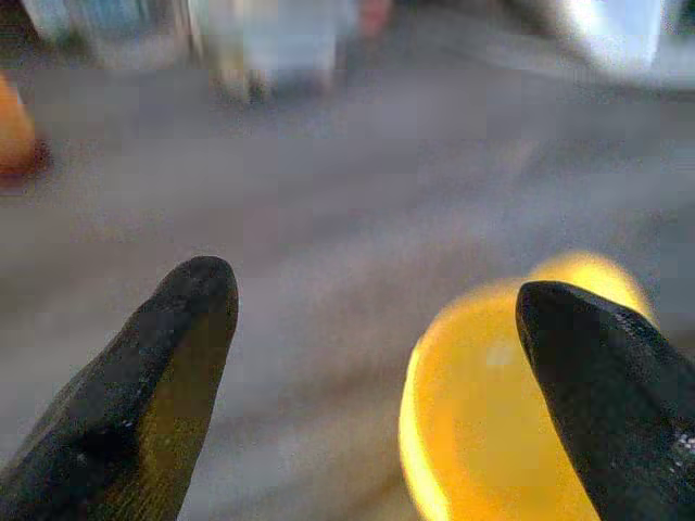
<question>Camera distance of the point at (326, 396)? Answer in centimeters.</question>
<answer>about 20.4 centimeters</answer>
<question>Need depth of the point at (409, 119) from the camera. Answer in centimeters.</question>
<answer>about 32.5 centimeters</answer>
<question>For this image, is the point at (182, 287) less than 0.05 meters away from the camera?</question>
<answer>no</answer>
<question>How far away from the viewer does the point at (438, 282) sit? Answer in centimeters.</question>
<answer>about 24.4 centimeters</answer>
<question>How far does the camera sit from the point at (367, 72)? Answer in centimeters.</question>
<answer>about 35.5 centimeters</answer>
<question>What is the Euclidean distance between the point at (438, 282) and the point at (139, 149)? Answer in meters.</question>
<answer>about 0.211 meters</answer>
